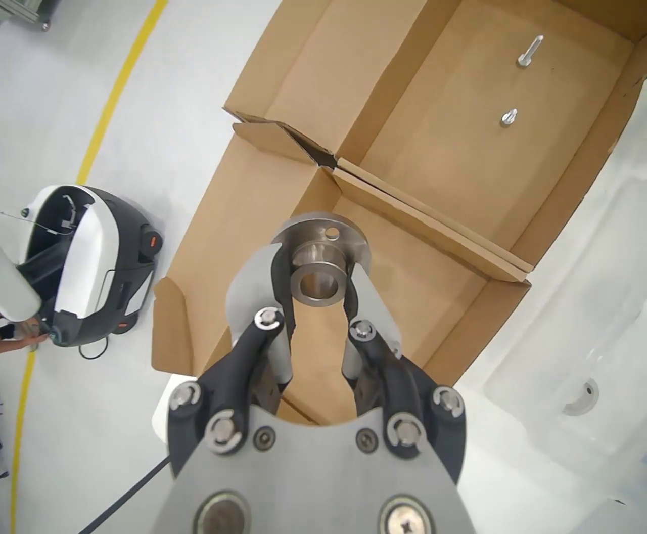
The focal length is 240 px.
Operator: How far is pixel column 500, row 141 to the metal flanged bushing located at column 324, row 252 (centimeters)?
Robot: About 28.1 cm.
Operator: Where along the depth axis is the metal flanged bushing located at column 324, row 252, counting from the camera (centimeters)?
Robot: About 12.0 cm.
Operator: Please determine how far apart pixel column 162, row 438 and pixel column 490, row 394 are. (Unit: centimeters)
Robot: About 53.6 cm.
